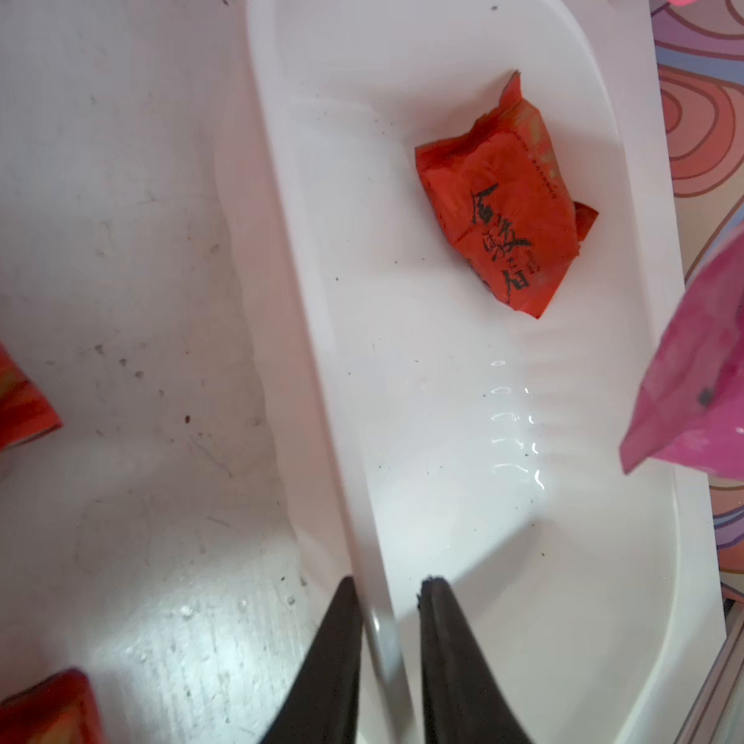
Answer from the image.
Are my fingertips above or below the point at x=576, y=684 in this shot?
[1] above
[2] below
[1] above
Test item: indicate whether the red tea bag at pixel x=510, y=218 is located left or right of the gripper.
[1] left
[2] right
[2] right
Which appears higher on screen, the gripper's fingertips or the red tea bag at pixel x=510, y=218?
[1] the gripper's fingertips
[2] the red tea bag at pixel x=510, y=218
[2] the red tea bag at pixel x=510, y=218
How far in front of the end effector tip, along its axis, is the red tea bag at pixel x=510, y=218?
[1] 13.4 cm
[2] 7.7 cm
[1] 13.4 cm
